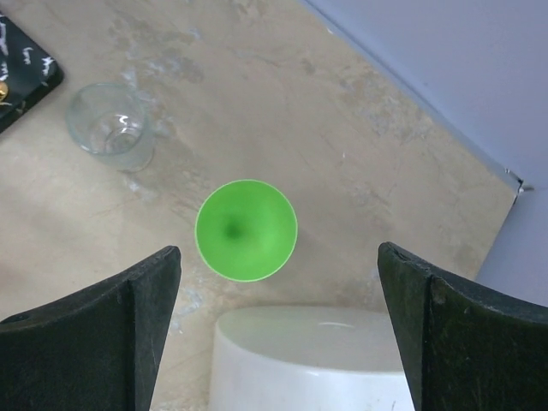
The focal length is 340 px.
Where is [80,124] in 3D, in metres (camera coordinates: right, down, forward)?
(-0.199, -0.085, 0.332)

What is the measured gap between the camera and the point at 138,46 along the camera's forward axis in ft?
1.378

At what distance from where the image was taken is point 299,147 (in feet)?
1.525

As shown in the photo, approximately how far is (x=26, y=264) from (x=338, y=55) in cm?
48.4

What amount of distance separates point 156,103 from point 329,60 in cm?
25.1

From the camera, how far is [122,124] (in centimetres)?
39.7

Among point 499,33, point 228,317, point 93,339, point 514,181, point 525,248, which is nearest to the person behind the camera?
point 93,339

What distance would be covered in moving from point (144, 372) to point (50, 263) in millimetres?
349

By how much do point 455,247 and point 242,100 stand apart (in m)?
0.388

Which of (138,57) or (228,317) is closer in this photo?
(228,317)

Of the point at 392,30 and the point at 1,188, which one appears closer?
the point at 1,188

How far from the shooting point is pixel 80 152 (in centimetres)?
39.6

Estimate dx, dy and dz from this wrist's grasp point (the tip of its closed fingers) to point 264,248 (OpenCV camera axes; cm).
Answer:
(-1.4, 2.3, 18.5)

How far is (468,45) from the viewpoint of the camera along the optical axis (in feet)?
1.383

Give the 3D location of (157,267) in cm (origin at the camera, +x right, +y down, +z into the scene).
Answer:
(-4.4, 2.1, 12.0)

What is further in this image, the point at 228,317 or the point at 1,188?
the point at 1,188

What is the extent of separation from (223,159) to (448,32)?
0.328 meters

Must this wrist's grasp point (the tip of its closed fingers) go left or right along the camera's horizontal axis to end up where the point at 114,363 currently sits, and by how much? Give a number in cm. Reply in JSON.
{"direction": "left", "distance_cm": 4.3}

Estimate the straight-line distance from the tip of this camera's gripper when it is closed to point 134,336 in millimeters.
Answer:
69

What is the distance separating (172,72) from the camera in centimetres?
42.9

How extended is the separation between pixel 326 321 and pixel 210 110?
0.295m

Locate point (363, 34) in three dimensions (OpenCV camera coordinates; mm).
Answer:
(124, -259, 492)

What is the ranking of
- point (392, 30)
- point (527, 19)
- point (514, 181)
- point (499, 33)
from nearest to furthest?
point (527, 19) → point (499, 33) → point (392, 30) → point (514, 181)

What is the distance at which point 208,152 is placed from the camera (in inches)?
17.05

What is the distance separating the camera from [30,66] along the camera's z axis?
371 millimetres

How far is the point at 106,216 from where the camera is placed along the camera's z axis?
398mm

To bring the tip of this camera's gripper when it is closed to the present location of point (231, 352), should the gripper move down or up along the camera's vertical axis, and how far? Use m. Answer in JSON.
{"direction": "down", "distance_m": 0.090}
